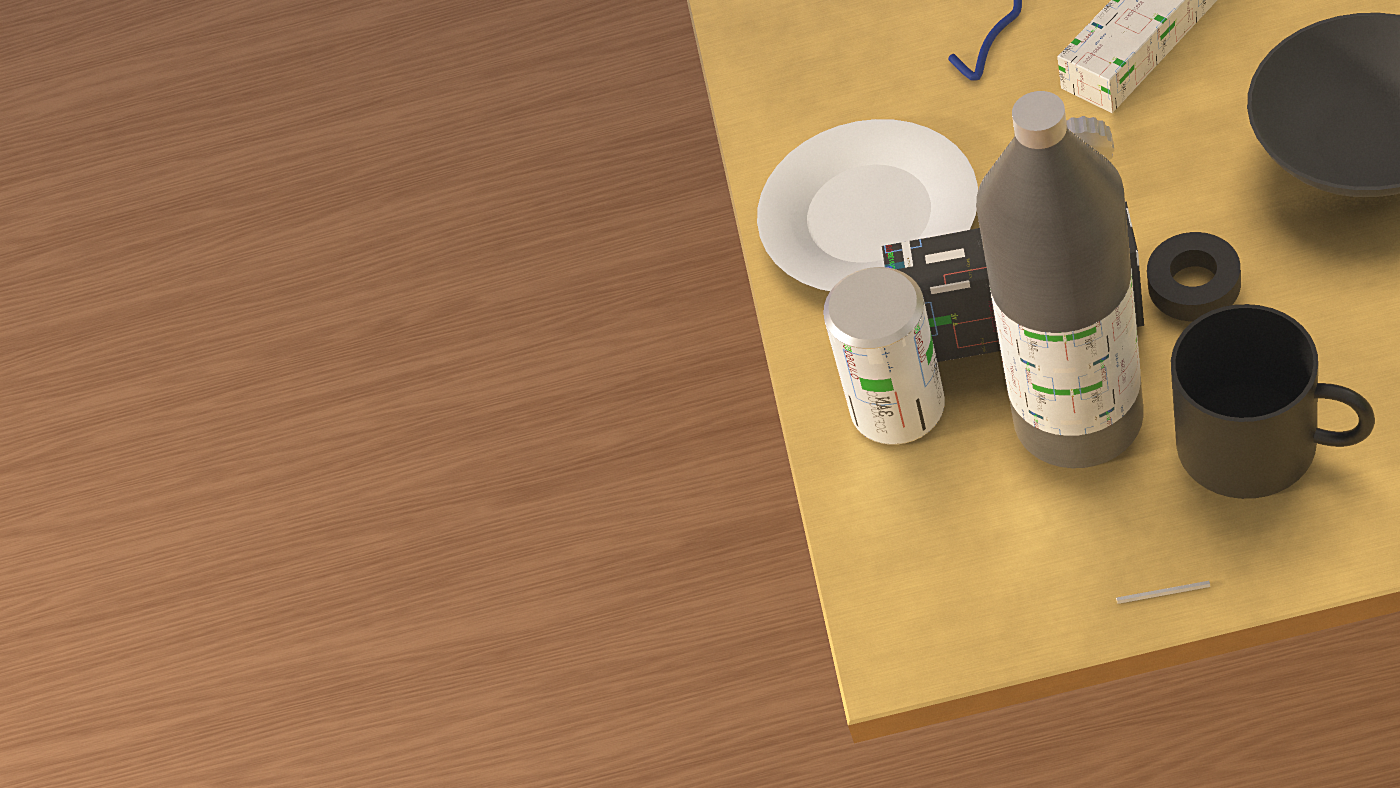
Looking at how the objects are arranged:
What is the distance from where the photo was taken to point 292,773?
251.3 cm

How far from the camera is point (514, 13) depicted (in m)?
3.122

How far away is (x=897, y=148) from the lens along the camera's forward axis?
1.710m

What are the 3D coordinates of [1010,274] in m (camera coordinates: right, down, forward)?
(0.187, -0.072, 1.377)

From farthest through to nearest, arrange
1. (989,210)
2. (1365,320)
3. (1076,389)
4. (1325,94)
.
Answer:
1. (1325,94)
2. (1365,320)
3. (1076,389)
4. (989,210)

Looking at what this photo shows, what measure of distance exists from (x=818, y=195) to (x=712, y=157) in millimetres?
1202

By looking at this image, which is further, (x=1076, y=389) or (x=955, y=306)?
(x=955, y=306)

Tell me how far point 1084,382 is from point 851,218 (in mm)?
298

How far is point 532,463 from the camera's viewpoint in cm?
268.5

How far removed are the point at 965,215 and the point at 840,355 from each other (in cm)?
21.0

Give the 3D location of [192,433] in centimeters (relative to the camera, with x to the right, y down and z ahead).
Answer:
(-62.5, 4.9, 281.8)

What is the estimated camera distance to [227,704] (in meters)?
2.582

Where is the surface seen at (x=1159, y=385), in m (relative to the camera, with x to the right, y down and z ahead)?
(0.312, -0.006, 1.555)

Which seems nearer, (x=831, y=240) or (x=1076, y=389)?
(x=1076, y=389)

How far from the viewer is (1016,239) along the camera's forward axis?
4.425 ft

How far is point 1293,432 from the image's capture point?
4.731ft

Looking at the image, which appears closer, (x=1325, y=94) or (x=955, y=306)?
(x=955, y=306)

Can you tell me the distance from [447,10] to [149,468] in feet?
2.572

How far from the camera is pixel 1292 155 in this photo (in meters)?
1.627

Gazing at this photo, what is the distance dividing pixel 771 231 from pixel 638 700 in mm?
917

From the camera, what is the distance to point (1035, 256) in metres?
1.349

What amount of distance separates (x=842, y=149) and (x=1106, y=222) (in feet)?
1.331

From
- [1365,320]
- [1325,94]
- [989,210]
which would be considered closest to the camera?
[989,210]
